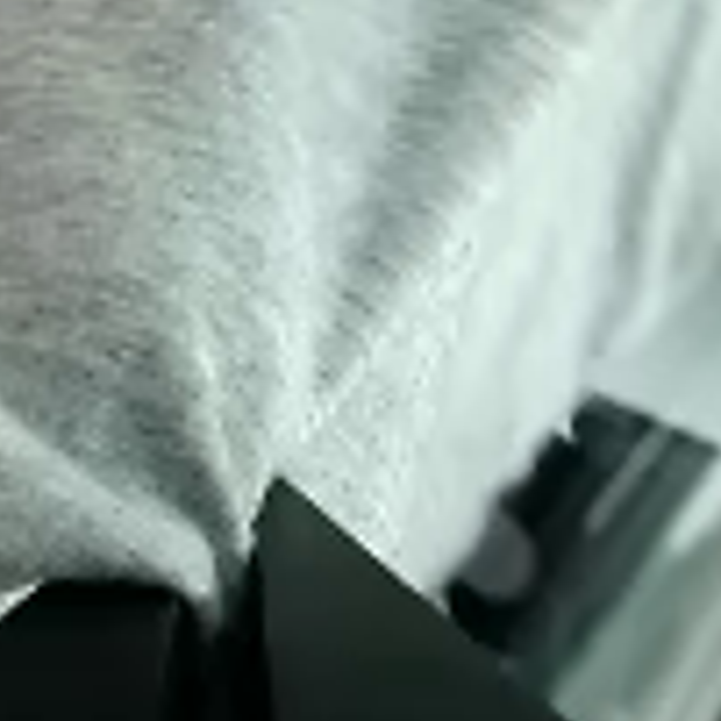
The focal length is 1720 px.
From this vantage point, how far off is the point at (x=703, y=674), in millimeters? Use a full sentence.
From the lens, the point at (x=703, y=674) is about 770 millimeters away.

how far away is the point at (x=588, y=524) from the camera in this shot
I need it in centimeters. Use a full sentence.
The distance from the camera to the point at (x=588, y=524) is 67.1 centimeters.

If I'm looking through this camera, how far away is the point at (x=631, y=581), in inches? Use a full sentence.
From the lens, the point at (x=631, y=581) is about 27.0 inches away.

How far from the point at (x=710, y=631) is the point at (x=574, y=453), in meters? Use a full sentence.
The distance of the point at (x=574, y=453) from the point at (x=710, y=631) is about 0.175 meters.

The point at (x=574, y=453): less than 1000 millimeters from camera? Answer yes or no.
yes

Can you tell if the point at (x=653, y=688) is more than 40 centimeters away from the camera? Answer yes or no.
yes

